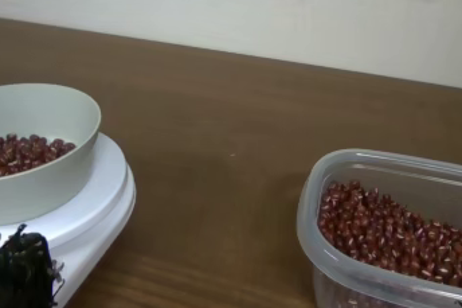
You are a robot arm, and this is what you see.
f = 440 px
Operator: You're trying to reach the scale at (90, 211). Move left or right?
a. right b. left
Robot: b.
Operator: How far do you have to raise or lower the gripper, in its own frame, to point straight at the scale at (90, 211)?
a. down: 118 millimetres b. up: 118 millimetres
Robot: a.
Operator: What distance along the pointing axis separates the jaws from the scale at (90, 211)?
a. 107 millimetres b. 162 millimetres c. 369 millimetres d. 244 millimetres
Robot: b.
